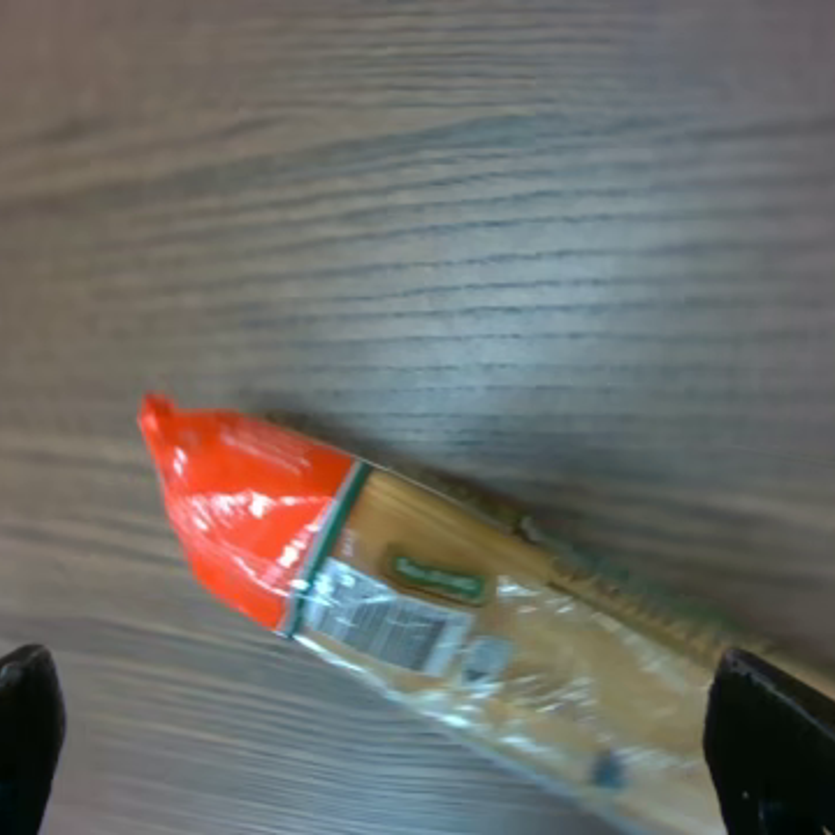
How long is it, the barcode? Answer in m. Reply in plain English.
Answer:
Roughly 0.043m.
